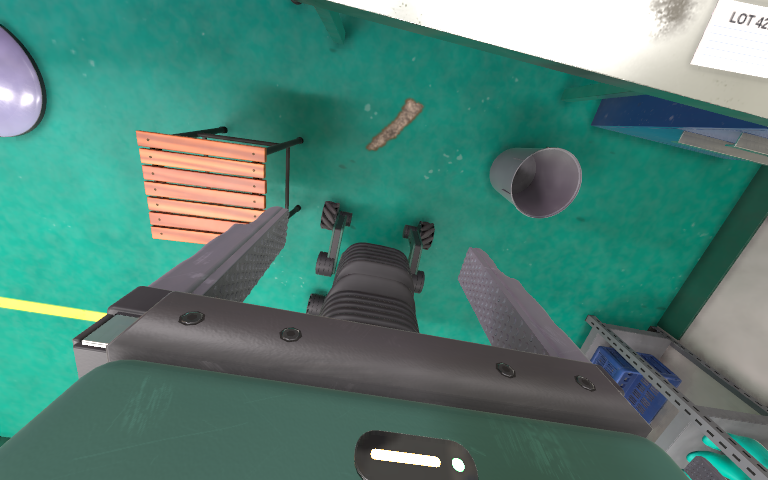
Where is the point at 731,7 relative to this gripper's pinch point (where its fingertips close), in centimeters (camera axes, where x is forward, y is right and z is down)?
(20.8, 46.0, -30.9)

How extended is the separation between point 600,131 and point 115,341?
155.3 cm

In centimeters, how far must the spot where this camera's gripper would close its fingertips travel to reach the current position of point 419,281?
96.9

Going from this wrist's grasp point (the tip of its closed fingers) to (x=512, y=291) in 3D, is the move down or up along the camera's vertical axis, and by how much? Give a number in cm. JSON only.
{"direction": "down", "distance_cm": 2.0}

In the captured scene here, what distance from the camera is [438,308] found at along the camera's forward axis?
1509mm

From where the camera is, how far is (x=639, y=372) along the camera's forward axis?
1231 mm

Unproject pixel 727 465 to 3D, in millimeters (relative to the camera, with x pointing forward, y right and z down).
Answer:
(1059, 1214, 797)

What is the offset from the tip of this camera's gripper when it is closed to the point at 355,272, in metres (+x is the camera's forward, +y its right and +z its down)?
(0.680, -0.078, 0.090)

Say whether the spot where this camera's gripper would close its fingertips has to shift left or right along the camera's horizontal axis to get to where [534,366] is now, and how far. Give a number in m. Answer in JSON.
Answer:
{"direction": "right", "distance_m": 0.041}

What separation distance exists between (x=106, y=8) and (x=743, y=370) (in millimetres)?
2764

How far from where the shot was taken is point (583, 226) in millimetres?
1364

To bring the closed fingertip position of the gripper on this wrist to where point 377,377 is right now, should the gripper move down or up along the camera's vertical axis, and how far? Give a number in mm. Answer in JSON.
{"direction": "down", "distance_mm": 24}

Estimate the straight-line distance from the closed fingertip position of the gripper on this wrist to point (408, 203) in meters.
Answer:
1.137

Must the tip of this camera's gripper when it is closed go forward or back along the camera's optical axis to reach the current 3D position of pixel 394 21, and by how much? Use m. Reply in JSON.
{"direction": "forward", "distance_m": 0.217}

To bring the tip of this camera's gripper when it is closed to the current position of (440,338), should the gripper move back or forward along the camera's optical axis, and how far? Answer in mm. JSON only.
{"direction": "back", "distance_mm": 109}

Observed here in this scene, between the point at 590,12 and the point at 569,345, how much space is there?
19.22 inches

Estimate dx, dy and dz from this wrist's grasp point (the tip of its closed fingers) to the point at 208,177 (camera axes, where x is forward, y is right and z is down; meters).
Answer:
(0.619, -0.467, -0.171)

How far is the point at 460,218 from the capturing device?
1.337 m

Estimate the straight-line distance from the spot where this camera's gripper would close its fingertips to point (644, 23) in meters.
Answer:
0.505

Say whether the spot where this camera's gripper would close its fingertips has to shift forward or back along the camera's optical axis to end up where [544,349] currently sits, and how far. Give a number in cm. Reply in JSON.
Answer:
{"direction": "back", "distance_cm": 8.3}
